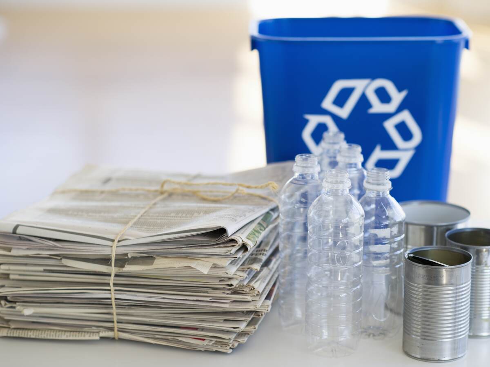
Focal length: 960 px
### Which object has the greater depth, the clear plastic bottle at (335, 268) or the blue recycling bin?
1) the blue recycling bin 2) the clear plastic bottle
1)

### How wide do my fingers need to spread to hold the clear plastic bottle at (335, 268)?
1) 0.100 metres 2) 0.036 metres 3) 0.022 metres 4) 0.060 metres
4)

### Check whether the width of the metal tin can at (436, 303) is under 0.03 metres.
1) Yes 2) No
2)

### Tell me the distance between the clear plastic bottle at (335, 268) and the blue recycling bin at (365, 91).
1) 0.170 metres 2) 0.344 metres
2)

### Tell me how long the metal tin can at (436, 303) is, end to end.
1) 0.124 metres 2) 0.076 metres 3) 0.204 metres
1)

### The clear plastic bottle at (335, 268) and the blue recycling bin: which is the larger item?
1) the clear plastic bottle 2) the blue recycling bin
2)

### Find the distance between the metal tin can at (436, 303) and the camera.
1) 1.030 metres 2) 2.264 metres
1)

